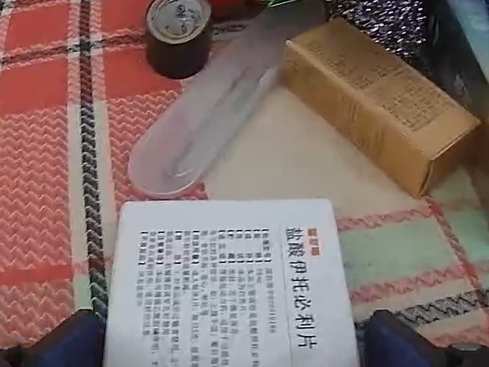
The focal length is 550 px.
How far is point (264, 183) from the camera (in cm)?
19.7
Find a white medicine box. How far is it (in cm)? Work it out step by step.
Location: (230, 337)
Endpoints: (106, 328), (356, 344)
Span in the image = √((356 - 106)² + (344 - 328)²) = 251 px
Real span ≈ 6.3 cm
Distance = focal length · real span / span in the image = 550 · 6.3 / 251 = 13.8 cm
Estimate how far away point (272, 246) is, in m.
0.149
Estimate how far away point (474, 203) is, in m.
0.190
